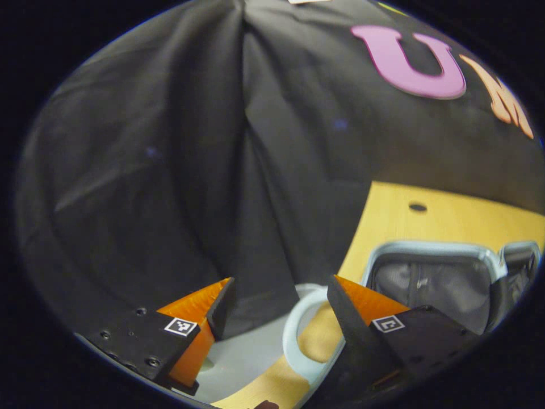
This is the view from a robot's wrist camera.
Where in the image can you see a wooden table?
(428, 218)
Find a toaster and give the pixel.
toaster not found
